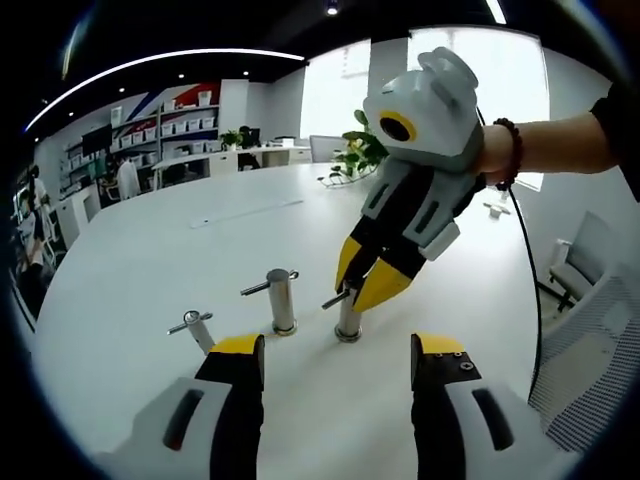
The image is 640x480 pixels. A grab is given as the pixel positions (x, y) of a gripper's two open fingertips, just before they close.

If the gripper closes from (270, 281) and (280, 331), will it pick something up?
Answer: Yes

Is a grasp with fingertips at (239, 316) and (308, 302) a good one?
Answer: Yes

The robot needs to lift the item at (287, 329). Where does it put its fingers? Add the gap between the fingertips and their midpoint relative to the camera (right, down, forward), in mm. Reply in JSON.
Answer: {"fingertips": [[233, 304], [319, 302]], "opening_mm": 77, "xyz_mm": [-49, 53, 174]}

